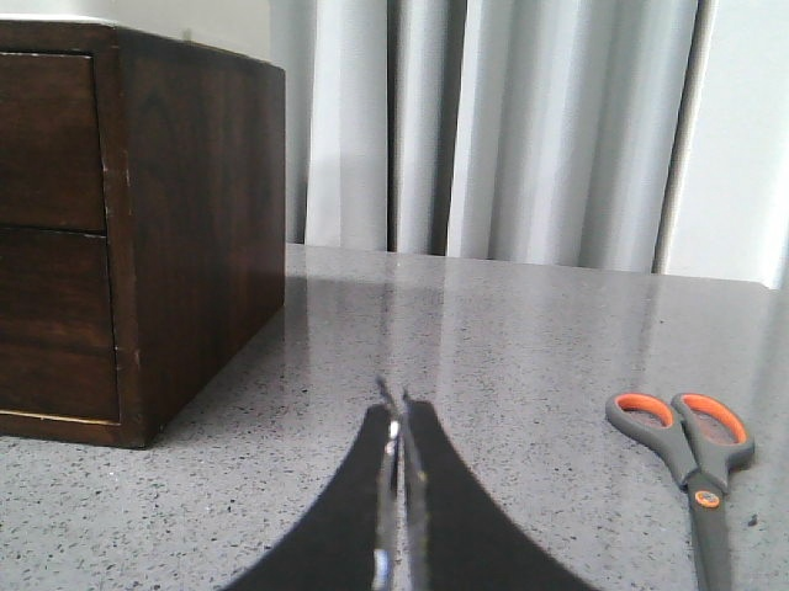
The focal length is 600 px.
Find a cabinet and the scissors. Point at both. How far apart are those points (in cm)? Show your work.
Cabinet: pixel (199, 222), depth ~ 35.2 cm
Scissors: pixel (693, 454), depth ~ 33.4 cm
Gap in the image plane ~ 30.6 cm
Depth gap = 35.2 - 33.4 = 1.8 cm
Straight-line distance = sqrt(gap in the image plane**2 + depth gap**2) = sqrt(30.6**2 + 1.8**2) = 30.7 cm
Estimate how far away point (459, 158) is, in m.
0.726
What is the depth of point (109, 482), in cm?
29.0
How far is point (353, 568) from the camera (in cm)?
6.5
